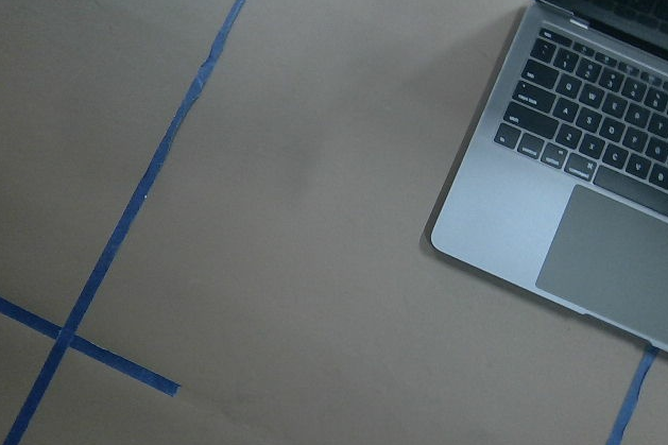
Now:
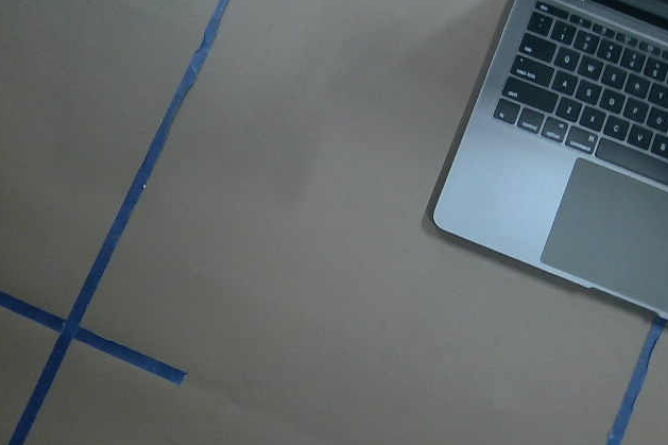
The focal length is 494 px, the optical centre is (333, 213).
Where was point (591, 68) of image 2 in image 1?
[592, 96]
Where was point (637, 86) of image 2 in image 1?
[637, 116]
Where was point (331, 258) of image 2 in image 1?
[329, 275]
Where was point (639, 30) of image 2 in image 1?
[641, 60]
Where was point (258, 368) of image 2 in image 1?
[252, 382]
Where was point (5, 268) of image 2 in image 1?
[4, 273]
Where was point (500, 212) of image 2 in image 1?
[498, 236]
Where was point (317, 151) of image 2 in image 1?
[318, 168]
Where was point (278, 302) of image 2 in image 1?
[274, 317]
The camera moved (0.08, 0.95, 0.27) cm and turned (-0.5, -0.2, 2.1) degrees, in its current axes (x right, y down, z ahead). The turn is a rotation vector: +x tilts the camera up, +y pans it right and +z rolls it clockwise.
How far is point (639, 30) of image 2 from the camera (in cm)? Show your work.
In image 1: (641, 60)
Lens distortion: small
With the camera's turn undone = (641, 60) rotated by (0.5, 0.2, -2.1) degrees = (638, 44)
Shift in y = 44 − 30 = 14 px
Pixels from centre = 44 − 213 = -169 px
Depth = (focal length × move down − pixels from centre × move ahead) ÷ shift = (494 × 0.95 − (-169) × 0.27) ÷ 14 = (469.3 − (-45.63)) ÷ 14 = 514.93 ÷ 14 = 36.8 cm
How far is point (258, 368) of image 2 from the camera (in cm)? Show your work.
In image 1: (252, 382)
Lens distortion: small
With the camera's turn undone = (252, 382) rotated by (0.5, 0.2, -2.1) degrees = (260, 380)
Shift in y = 380 − 368 = 12 px
Pixels from centre = 380 − 213 = 167 px
Depth = (focal length × move down − pixels from centre × move ahead) ÷ shift = (494 × 0.95 − 167 × 0.27) ÷ 12 = (469.3 − 45.09) ÷ 12 = 424.21 ÷ 12 = 35.4 cm
